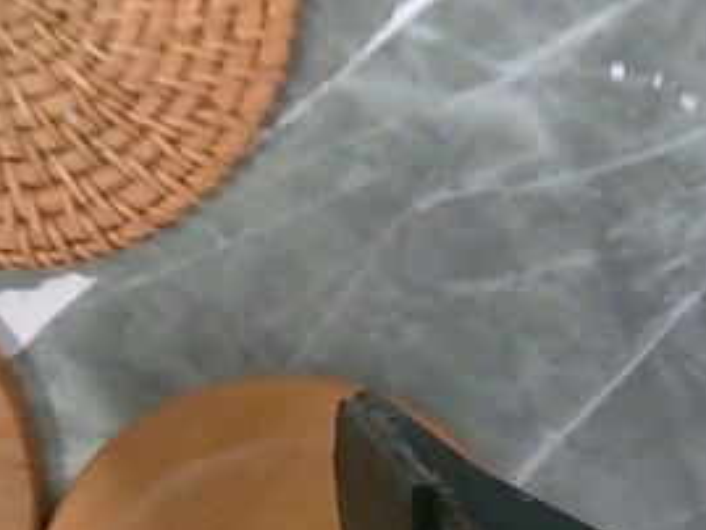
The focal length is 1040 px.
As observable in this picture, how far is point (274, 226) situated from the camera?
18.2 centimetres

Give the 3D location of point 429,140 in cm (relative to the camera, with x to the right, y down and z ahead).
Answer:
(1.3, -2.2, 18.4)

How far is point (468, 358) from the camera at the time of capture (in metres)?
0.19

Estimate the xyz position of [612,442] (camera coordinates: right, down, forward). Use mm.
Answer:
(45, 31, 191)

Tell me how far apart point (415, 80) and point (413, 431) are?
78 millimetres

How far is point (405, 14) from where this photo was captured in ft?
0.60

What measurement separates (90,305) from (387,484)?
3.19 inches

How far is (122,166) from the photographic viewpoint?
0.17m

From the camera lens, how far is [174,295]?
0.18 m

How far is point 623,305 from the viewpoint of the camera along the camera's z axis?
0.19 m

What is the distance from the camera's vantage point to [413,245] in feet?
0.61

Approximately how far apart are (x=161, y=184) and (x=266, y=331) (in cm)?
3.2

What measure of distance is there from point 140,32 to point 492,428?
0.304ft

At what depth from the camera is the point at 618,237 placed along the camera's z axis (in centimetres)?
18.9

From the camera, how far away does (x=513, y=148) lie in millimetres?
186

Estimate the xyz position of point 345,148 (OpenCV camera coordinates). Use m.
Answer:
(-0.002, -0.020, 0.182)
